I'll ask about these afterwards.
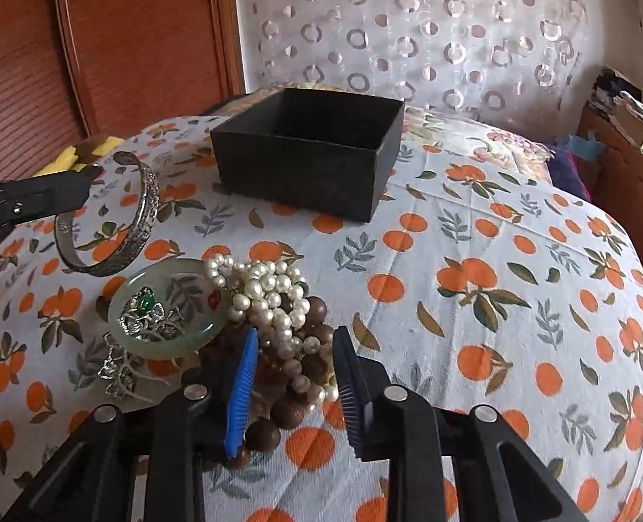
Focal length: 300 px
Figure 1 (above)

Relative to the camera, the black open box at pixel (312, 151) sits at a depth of 0.184 m.
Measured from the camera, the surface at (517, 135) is 1.054 m away.
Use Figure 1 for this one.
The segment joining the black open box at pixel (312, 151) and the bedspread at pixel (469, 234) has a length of 0.128 m.
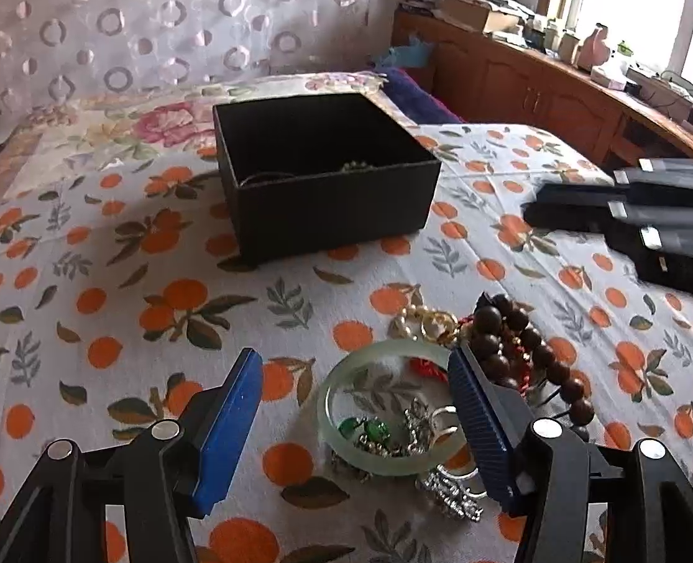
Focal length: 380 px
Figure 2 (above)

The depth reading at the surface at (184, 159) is 0.307 m.
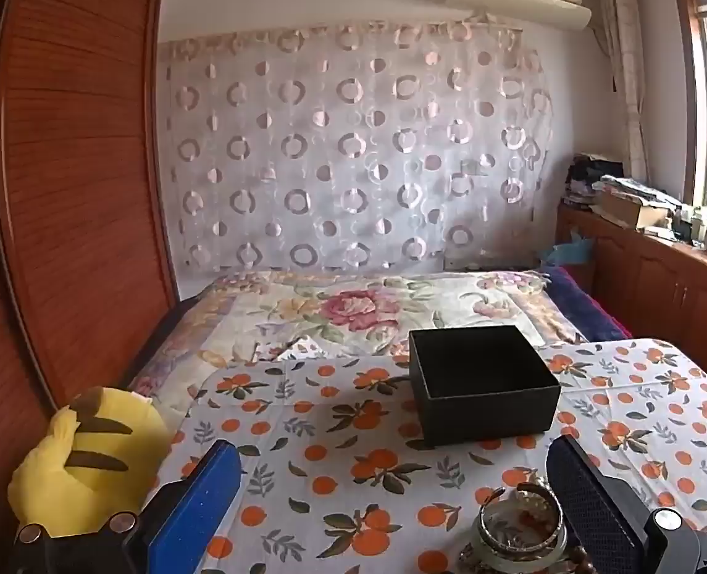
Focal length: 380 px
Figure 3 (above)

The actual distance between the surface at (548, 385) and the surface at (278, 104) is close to 2.087 m.
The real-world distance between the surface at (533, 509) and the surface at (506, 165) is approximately 2.179 m.
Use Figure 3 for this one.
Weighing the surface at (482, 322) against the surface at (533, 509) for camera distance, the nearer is the surface at (533, 509).
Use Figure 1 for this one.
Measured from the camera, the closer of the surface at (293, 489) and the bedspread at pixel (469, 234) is the surface at (293, 489).
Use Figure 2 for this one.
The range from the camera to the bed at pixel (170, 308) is 0.200 m.
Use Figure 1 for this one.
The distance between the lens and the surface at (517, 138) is 1.036 m.
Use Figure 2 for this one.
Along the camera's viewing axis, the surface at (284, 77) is 1.225 m out.
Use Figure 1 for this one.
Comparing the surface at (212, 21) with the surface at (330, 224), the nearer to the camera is the surface at (330, 224).
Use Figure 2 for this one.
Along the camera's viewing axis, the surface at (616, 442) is 0.159 m out.
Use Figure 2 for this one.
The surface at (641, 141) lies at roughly 0.949 m from the camera.
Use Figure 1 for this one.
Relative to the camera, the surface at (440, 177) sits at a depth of 0.259 m.
